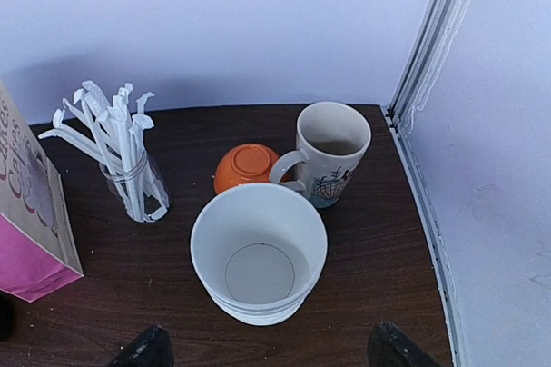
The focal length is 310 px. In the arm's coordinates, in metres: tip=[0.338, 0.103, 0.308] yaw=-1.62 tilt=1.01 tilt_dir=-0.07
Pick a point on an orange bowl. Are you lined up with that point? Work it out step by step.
Orange bowl: at (247, 163)
Going straight down, the gripper lands at: (262, 359)
Offset right in the image ≈ -0.021 m
Offset up in the image ≈ 0.259 m
Image right, in the arm's axes = (cos(yaw), sin(yaw)) = (cos(-1.62), sin(-1.62)) = (-0.049, -0.999)
Image up, in the arm's axes = (-sin(yaw), cos(yaw)) = (0.999, -0.049)
Move = offset right · image right + offset up · image up = -0.021 · (-0.049, -0.999) + 0.259 · (0.999, -0.049) = (0.260, 0.008) m
New position = tip + move = (0.338, 0.103) + (0.260, 0.008) = (0.598, 0.111) m
Length of the move = √(0.260² + 0.008²) = 0.260 m
Lined up (within 0.02 m)? 0.260 ≥ 0.02, so no
